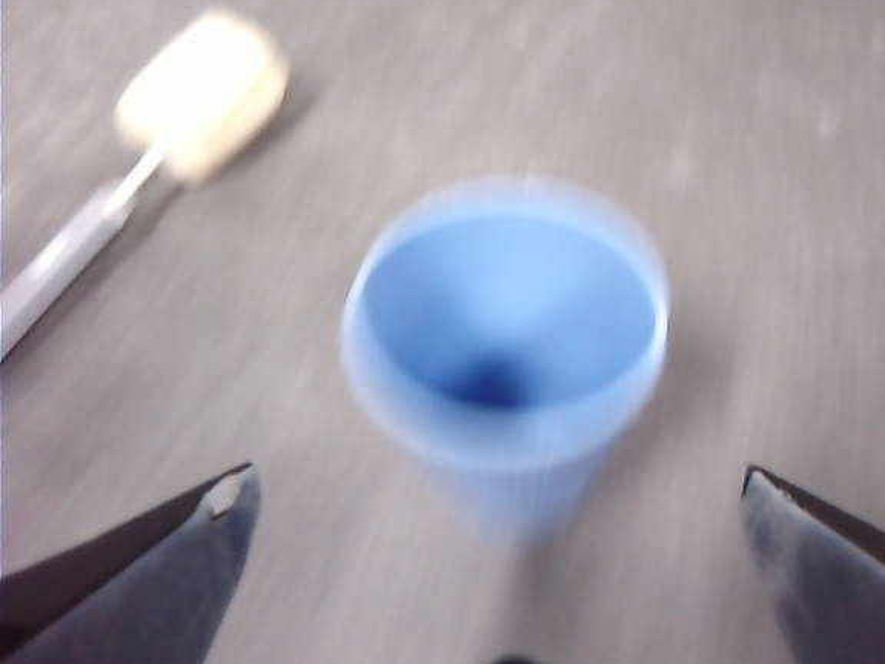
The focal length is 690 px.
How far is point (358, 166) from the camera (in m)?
0.357
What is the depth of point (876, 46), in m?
0.388
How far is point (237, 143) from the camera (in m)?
0.355
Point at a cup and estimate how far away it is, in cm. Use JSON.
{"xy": [507, 318], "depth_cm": 22.4}
